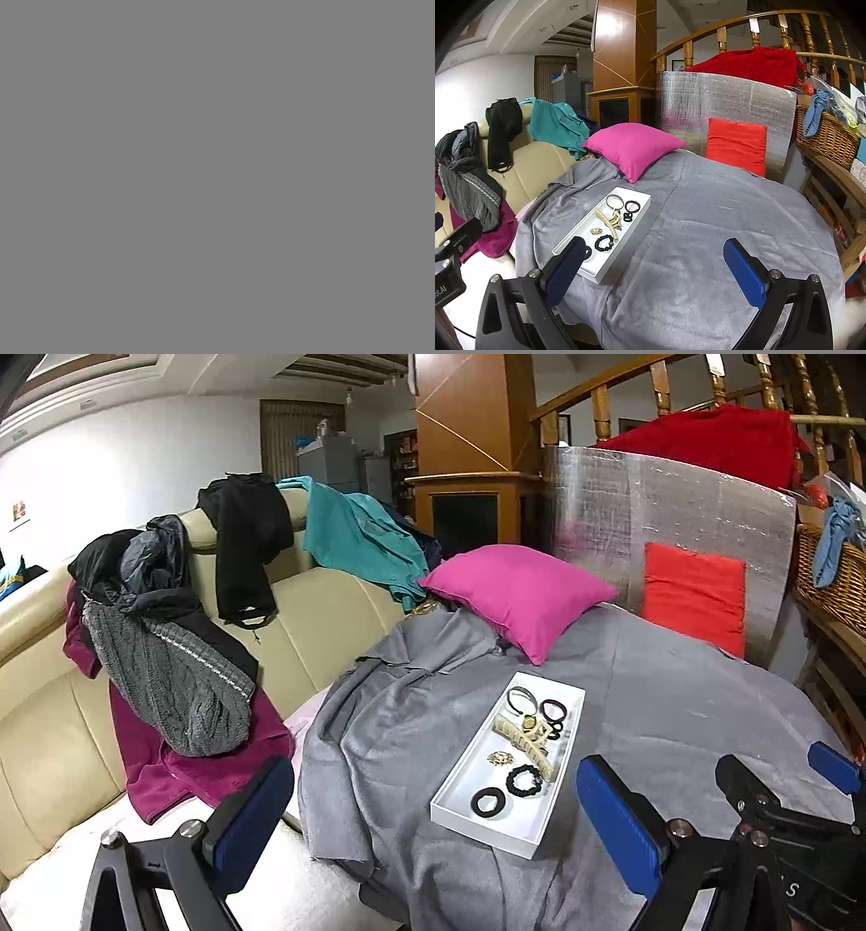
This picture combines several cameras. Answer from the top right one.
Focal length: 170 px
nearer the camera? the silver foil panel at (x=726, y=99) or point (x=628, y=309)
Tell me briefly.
Point (x=628, y=309) is the nearer one.

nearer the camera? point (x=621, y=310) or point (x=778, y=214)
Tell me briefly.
Point (x=621, y=310) is the nearer one.

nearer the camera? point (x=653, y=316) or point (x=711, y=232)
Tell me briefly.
Point (x=653, y=316) is the nearer one.

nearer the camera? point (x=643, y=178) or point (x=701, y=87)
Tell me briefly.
Point (x=643, y=178) is the nearer one.

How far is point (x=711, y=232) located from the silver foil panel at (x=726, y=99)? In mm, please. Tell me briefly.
Roughly 921 millimeters in a straight line.

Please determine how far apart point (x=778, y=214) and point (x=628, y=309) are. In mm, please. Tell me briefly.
Close to 609 millimeters.

